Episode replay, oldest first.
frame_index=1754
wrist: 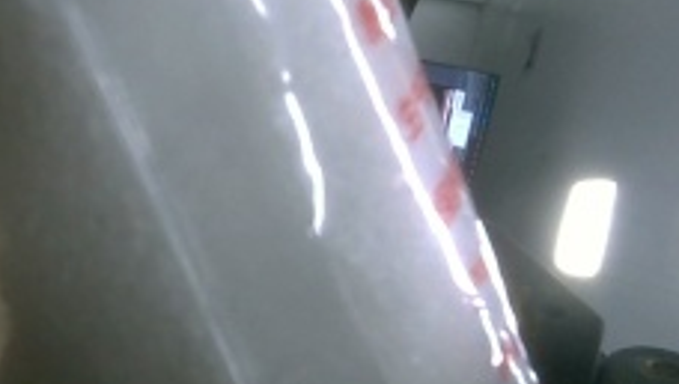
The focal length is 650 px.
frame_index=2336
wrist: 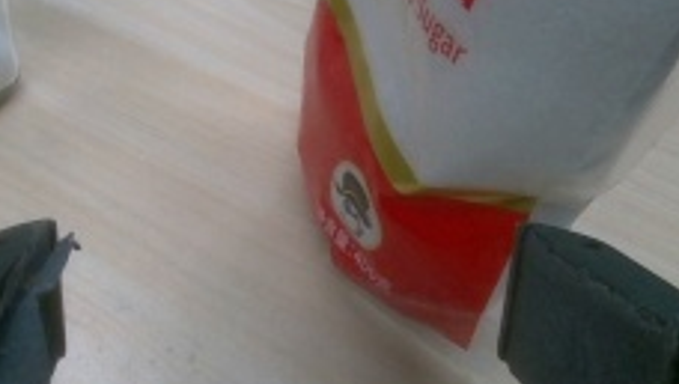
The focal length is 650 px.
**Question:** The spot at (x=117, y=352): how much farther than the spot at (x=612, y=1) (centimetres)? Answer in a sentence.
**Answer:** The gap is 6.0cm.

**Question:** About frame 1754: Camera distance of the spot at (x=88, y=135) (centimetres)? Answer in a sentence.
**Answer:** That's 5.1cm.

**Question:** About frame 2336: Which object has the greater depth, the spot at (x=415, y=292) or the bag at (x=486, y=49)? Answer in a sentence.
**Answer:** The spot at (x=415, y=292) is further away.

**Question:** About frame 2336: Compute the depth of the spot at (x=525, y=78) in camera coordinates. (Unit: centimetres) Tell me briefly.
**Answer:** About 11.7cm from the camera.

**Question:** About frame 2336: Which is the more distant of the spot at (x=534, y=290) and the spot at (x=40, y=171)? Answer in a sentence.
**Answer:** The spot at (x=40, y=171) is the more distant one.

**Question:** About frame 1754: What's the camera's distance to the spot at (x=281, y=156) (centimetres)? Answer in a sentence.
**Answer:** It's roughly 5.7cm from the lens.

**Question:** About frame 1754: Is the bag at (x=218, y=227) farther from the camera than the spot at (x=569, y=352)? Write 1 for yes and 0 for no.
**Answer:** 0

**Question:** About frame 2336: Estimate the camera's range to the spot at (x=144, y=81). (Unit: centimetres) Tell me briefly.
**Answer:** About 24.3cm from the camera.

